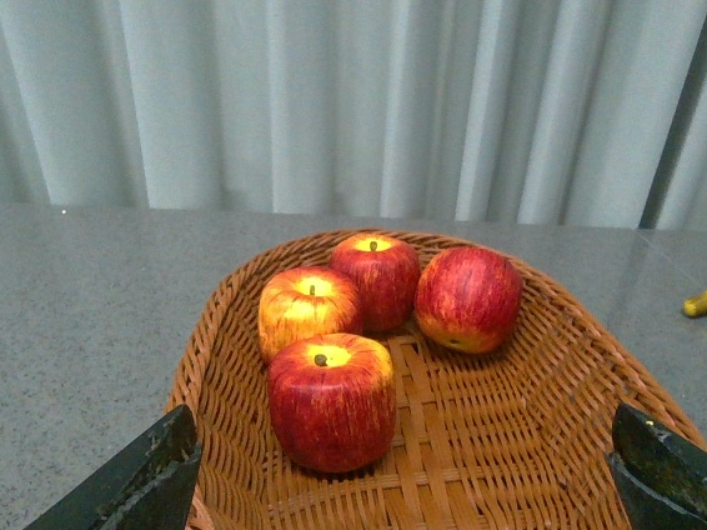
1. To aim straight at the wicker basket @ x=491, y=500, how far up or down in the gripper's frame should the gripper travel, in centimeters?
down by 14.1
2. How far should you strafe to line up with the wicker basket @ x=491, y=500, in centimeters?
right by 6.3
3. Give the lateral move that would center the gripper on the apple @ x=330, y=381. Measure in centimeters.
left by 1.8
4. What distance along the pointing axis separates the jaws from the apple @ x=330, y=381, in centimeters? Just the number.
10.9
5. At what distance from the camera does the wicker basket @ x=491, y=500 appear, in centimeters? Just the number.
25.2
